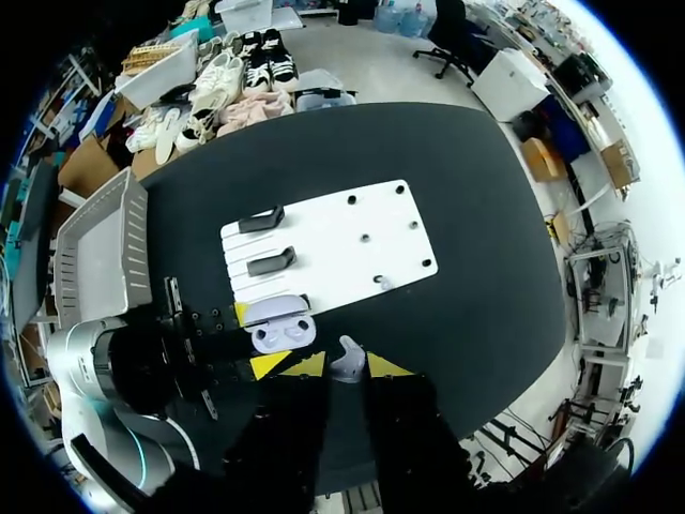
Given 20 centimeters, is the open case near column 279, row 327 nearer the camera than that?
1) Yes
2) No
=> 1) Yes
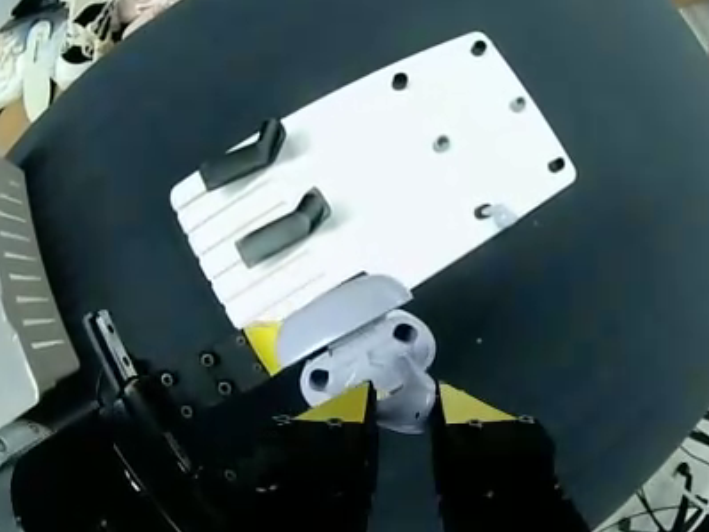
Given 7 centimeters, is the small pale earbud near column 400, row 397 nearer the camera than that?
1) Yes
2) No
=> 2) No
